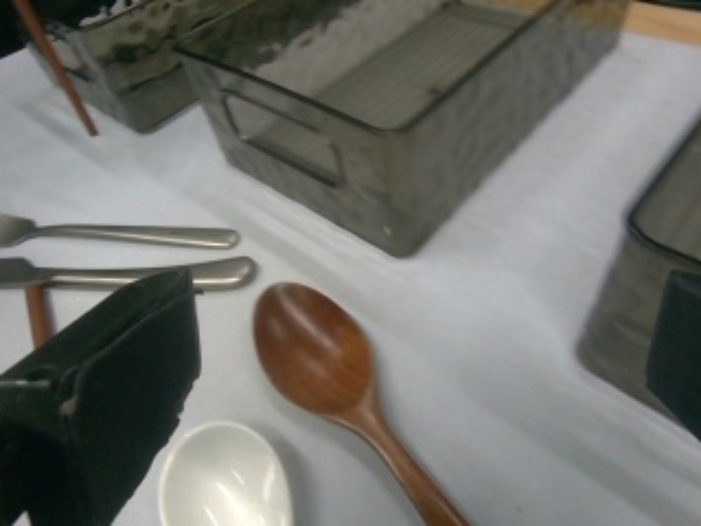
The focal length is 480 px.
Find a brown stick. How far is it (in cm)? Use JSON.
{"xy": [38, 305], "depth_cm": 23.8}
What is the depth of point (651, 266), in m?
0.132
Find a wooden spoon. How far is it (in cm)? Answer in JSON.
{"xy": [314, 356], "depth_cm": 18.6}
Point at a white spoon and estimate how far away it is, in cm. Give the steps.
Pixel: (224, 481)
Edge pixels: (163, 473), (283, 473)
Apparent size = 283 - 163 = 120 px
True size: about 4.0 cm
Distance = focal length * true size / apparent size = 480 * 4.0 / 120 = 16.0 cm
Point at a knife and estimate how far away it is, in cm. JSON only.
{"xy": [7, 272], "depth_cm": 25.7}
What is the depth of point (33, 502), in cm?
5.7
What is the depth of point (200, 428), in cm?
16.7
